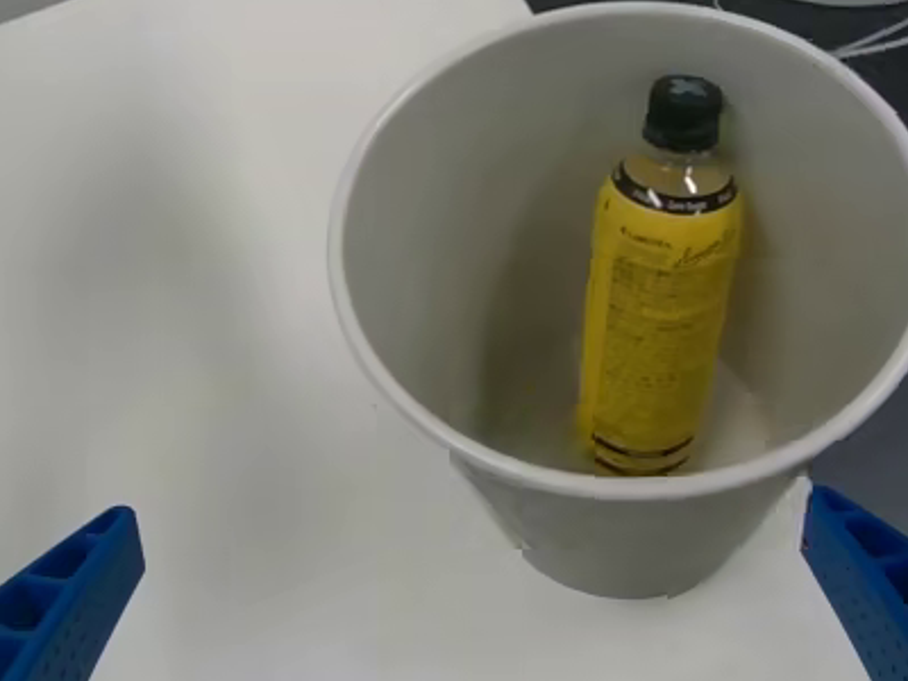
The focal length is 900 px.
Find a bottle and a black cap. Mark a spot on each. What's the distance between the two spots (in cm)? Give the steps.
Bottle: at (666, 241), depth ≈ 37.1 cm
Black cap: at (679, 114), depth ≈ 35.7 cm
Offset across the image ≈ 5.1 cm
Depth offset = 37.1 − 35.7 = 1.4 cm
Distance = √(offset across the image² + depth offset²) = √(5.1² + 1.4²) = 5.3 cm
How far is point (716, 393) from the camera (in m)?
0.50
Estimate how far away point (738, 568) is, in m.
0.45
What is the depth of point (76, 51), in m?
0.76
